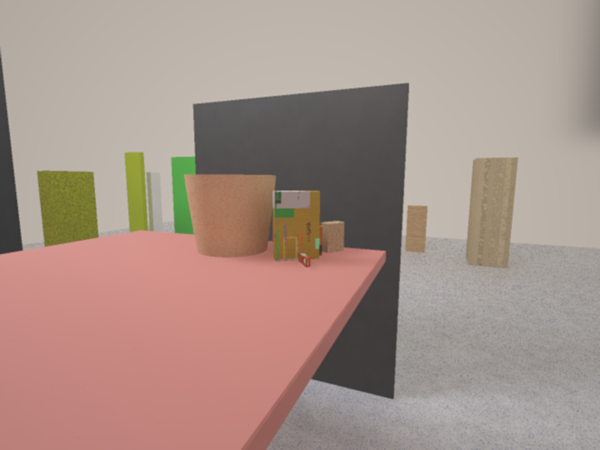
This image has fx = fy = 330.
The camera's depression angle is 8°.
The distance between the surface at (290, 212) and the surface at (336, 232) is 165 millimetres.
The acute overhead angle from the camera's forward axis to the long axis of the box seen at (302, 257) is 17°.
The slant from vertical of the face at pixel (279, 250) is 0°.
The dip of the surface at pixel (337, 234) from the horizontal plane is 90°.
